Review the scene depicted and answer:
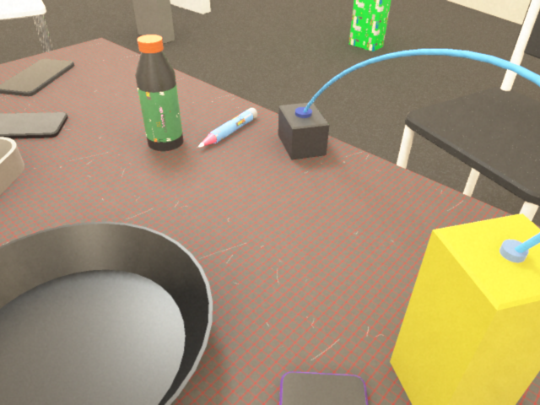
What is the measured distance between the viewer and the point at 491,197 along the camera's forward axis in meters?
1.670

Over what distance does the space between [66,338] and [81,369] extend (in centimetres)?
3.7

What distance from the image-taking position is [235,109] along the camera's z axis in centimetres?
74.2

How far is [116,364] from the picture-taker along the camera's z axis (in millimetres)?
371

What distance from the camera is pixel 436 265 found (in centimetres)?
28.4

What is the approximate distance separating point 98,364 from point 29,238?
5.73 inches

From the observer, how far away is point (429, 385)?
31.6 centimetres

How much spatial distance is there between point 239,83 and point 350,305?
7.089 ft

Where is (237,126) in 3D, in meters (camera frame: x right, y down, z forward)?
(-0.049, -0.115, 0.677)

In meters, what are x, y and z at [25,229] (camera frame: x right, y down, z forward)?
(-0.274, 0.031, 0.505)

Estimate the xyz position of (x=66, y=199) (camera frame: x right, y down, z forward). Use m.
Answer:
(-0.249, -0.004, 0.549)

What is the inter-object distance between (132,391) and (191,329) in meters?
0.065

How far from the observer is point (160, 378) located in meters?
0.362

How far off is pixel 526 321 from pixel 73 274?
0.395 meters

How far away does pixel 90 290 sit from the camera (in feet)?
1.420

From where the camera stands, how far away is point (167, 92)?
1.929 feet

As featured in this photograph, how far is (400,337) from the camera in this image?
0.351 m
